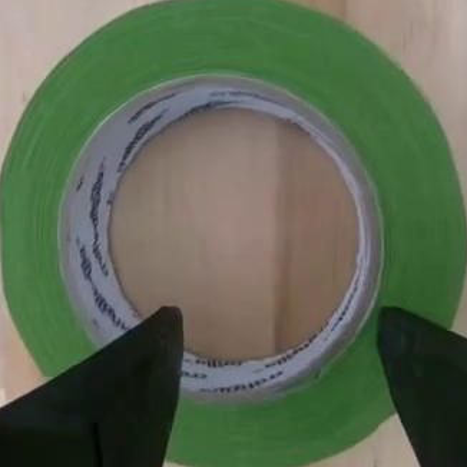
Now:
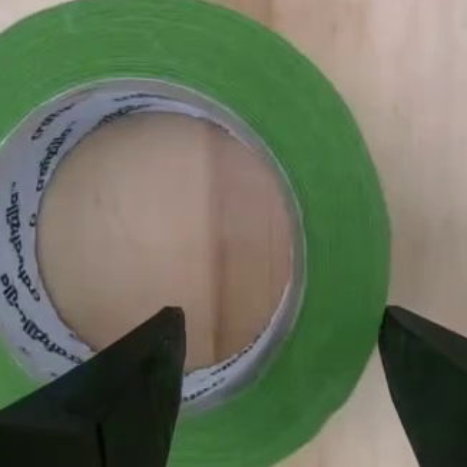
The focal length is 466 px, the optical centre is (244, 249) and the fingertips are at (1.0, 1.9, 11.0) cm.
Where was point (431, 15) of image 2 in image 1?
out of view
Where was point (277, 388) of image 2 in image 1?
[337, 385]
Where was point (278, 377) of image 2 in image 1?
[340, 373]
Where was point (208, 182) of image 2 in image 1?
[278, 179]
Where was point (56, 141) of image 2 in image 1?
[144, 127]
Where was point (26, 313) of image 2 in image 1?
[97, 286]
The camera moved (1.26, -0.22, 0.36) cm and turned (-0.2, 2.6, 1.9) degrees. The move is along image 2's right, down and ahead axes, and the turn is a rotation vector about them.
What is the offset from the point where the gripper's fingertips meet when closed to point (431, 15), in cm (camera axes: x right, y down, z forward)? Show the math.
Same point in image 1: out of view, so can't triangulate
Depth ≈ 11.5 cm
Right of the camera ≈ 4.7 cm
Down from the camera ≈ -5.9 cm
From the fingertips = (right, down, depth) - fingertips = (4.7, -5.9, 11.5) - (1.0, 1.9, 11.0) = (3.7, -7.8, 0.5) cm
If I closed now, would that point be between the fingertips? no
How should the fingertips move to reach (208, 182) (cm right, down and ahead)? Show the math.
Same point in image 1: (278, 179)
Lens distortion: small
With the camera's turn undone = (278, 179) rotated by (0.2, -2.6, -1.9) degrees = (254, 177)
Shift in x = 254 - 208 = 46 px
Pixels from centre = 254 - 244 = 10 px
Depth = (focal length * move right - pixels from centre * move ahead) / shift = (466 * 1.26 - 10 * 0.36) / 46 = (587.16 - 3.6) / 46 = 583.56 / 46 = 12.7 cm
Right of the camera = (x - centre x) * depth / focal length = (208 - 244) * 12.7 / 466 = -1.0 cm
Down from the camera = (y - centre y) * depth / focal length = (182 - 249) * 12.7 / 466 = -1.8 cm
From the fingertips = (right, down, depth) - fingertips = (-1.0, -1.8, 12.7) - (1.0, 1.9, 11.0) = (-2.0, -3.7, 1.7) cm
If I closed now, would that point be between the fingertips? no
